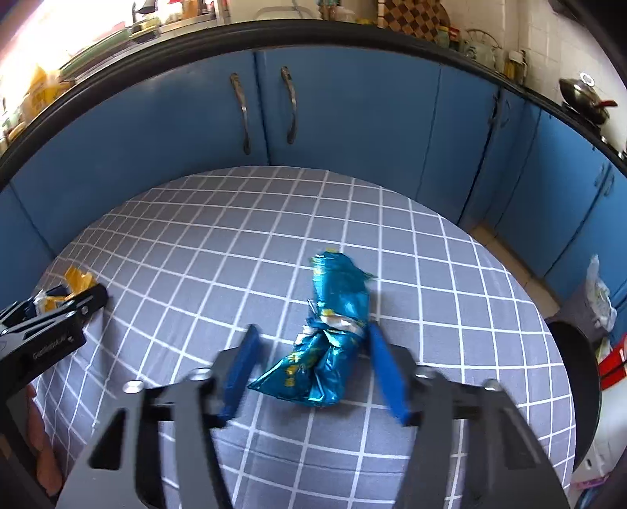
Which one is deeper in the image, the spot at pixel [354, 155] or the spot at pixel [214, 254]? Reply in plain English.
Of the spot at pixel [214, 254] and the spot at pixel [354, 155], the more remote from the camera is the spot at pixel [354, 155].
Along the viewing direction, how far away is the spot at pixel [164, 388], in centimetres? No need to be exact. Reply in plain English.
In camera coordinates, the spot at pixel [164, 388] has a depth of 7 cm.
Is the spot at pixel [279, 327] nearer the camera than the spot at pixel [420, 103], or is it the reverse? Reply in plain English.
Of the spot at pixel [279, 327] and the spot at pixel [420, 103], the one in front from the camera's view is the spot at pixel [279, 327].
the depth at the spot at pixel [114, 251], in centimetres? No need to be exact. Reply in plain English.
The z-distance from the camera to the spot at pixel [114, 251] is 18 cm.
